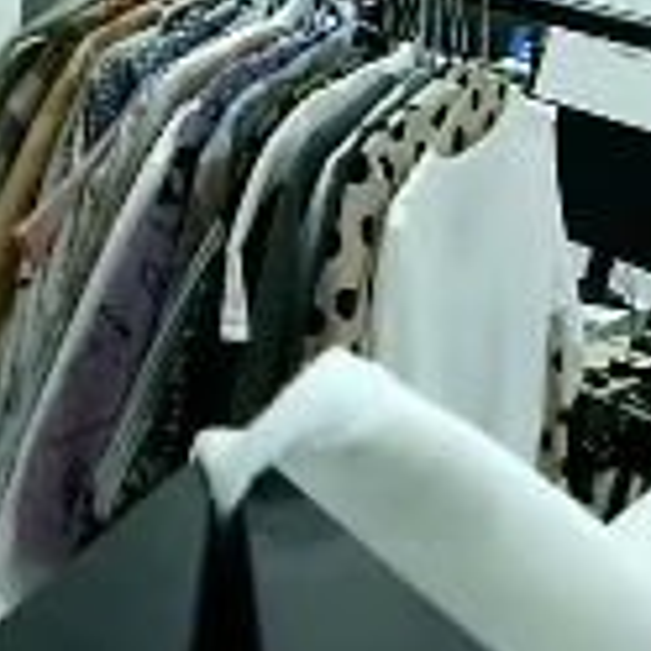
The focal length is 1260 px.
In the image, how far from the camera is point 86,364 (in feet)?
4.085

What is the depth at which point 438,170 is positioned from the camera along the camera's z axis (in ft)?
4.122

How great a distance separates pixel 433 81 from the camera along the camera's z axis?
1286mm

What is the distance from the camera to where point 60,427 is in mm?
1262

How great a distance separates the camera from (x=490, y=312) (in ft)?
4.477

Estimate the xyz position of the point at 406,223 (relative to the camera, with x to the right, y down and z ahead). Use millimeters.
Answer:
(77, -97, 1211)

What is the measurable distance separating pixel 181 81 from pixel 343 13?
227 millimetres

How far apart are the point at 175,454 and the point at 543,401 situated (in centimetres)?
45.6

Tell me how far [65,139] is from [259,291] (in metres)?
0.336

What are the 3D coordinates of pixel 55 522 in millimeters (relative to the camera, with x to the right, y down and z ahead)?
(-279, 204, 1287)

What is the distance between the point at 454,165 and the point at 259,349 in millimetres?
281

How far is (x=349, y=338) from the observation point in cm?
119.0

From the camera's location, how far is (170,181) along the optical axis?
1.207 meters

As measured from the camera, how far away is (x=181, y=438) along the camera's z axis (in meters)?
1.220

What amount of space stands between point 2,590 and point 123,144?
484mm

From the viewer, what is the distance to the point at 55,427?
1.261 m

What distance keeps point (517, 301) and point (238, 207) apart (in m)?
0.364

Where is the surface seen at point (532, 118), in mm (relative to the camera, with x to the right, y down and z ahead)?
(222, -224, 1387)
